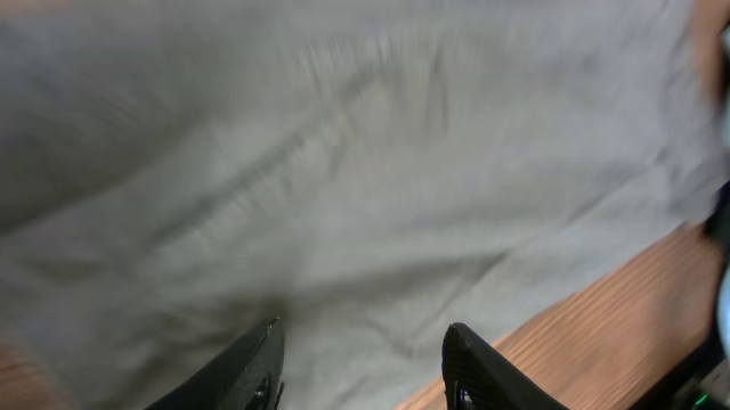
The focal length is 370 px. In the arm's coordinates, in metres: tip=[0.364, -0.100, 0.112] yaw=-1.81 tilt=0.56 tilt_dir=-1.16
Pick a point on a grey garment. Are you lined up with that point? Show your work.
Grey garment: pixel (373, 170)
Spot straight below the gripper: (264, 239)
Offset right in the image ≈ 0.066 m
Offset up in the image ≈ 0.038 m
Image right, in the arm's axes = (cos(yaw), sin(yaw)) = (cos(-1.81), sin(-1.81)) = (-0.237, -0.972)
Image up, in the arm's axes = (-sin(yaw), cos(yaw)) = (0.972, -0.237)
Move = offset right × image right + offset up × image up = 0.066 × (-0.237, -0.972) + 0.038 × (0.972, -0.237) = (0.021, -0.073) m
Goal = tip + move = (0.364, -0.100) + (0.021, -0.073) = (0.385, -0.173) m
Length of the move = √(0.021² + (-0.073)²) = 0.076 m
Lined up (within 0.02 m)? 0.076 ≥ 0.02, so no
